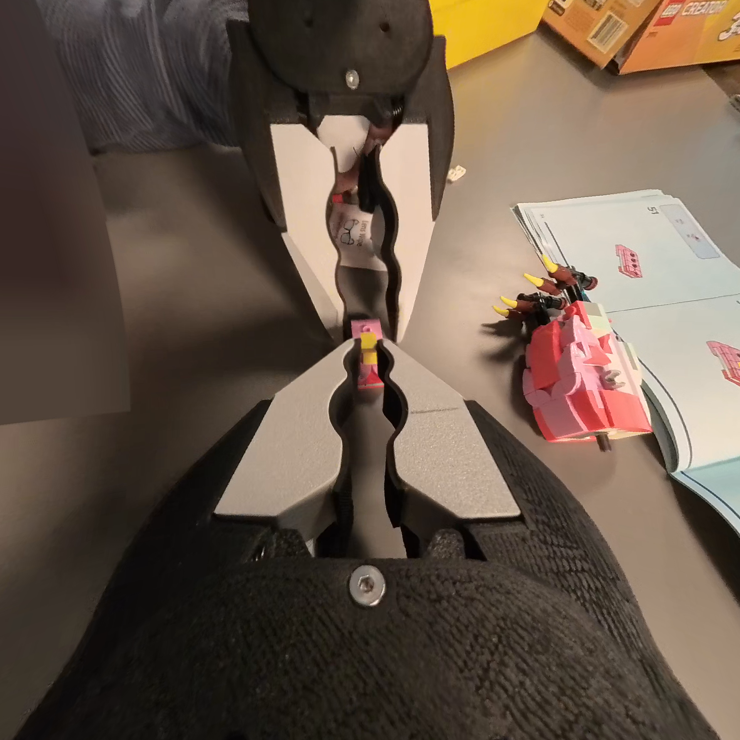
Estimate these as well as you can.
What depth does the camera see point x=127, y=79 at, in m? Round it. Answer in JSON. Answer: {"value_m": 0.19}
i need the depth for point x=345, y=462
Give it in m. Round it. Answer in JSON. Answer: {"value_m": 0.08}
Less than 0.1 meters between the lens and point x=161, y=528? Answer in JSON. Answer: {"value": true}
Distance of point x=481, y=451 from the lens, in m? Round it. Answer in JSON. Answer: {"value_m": 0.08}
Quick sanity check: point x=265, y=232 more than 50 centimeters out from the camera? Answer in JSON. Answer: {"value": false}
